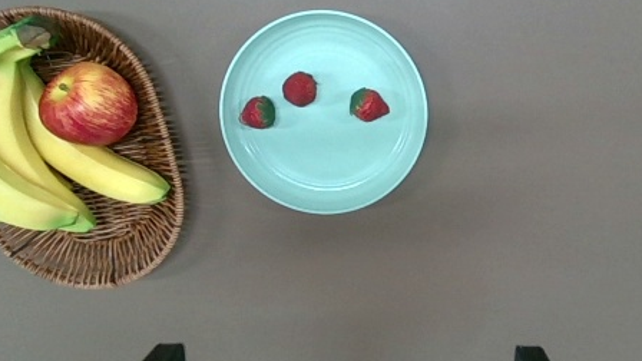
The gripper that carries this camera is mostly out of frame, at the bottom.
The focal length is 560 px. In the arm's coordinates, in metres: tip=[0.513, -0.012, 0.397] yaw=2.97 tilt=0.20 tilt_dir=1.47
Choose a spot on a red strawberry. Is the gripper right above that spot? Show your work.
Red strawberry: at (369, 105)
Spot straight below the gripper: (369, 102)
Error right in the image: about -0.001 m
Error up in the image: about -0.002 m
Image right, in the arm's axes = (cos(yaw), sin(yaw)) = (cos(2.97), sin(2.97)) = (-0.985, 0.171)
Image up, in the arm's axes = (-sin(yaw), cos(yaw)) = (-0.171, -0.985)
Move = error right * image right + error up * image up = -0.001 * (-0.985, 0.171) + (-0.002) * (-0.171, -0.985) = (0.001, 0.002) m
Target = tip + move = (0.513, -0.012) + (0.001, 0.002) = (0.514, -0.010) m
Length of the move = sqrt(0.001^2 + 0.002^2) = 0.002 m
Lined up (within 0.02 m)? 0.002 < 0.02, so yes
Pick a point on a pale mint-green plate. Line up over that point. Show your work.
Pale mint-green plate: at (323, 162)
Spot straight below the gripper: (369, 102)
Error right in the image: about -0.048 m
Error up in the image: about -0.066 m
Image right, in the arm's axes = (cos(yaw), sin(yaw)) = (cos(2.97), sin(2.97)) = (-0.985, 0.171)
Image up, in the arm's axes = (-sin(yaw), cos(yaw)) = (-0.171, -0.985)
Move = error right * image right + error up * image up = -0.048 * (-0.985, 0.171) + (-0.066) * (-0.171, -0.985) = (0.059, 0.057) m
Target = tip + move = (0.513, -0.012) + (0.059, 0.057) = (0.572, 0.045) m
Length of the move = sqrt(0.059^2 + 0.057^2) = 0.082 m
Lined up before moving (within 0.02 m)? 0.082 >= 0.02, so no
